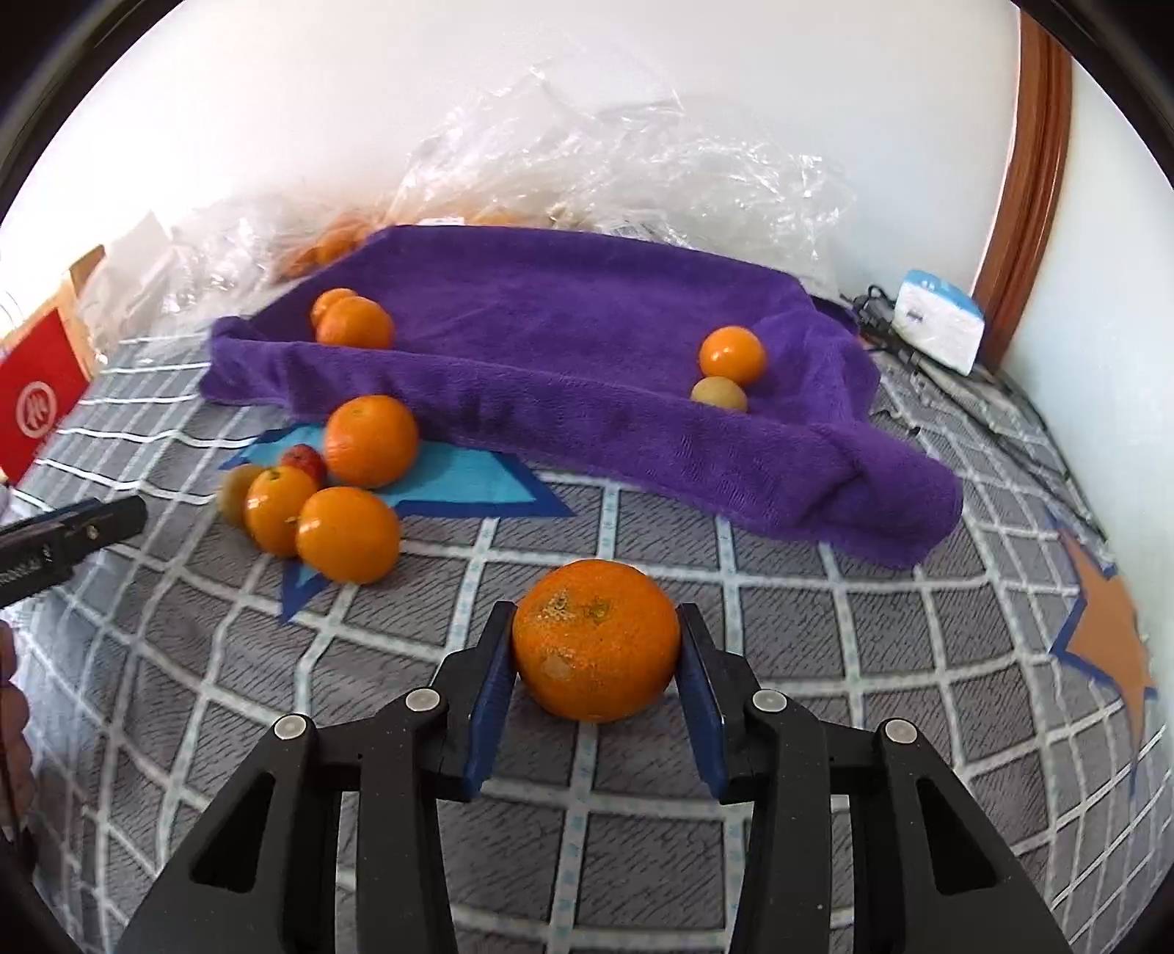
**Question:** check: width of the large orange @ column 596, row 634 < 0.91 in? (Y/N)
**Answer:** N.

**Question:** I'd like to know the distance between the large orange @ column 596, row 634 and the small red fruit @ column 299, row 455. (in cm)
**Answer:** 14 cm.

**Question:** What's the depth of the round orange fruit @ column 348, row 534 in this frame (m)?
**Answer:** 0.12 m.

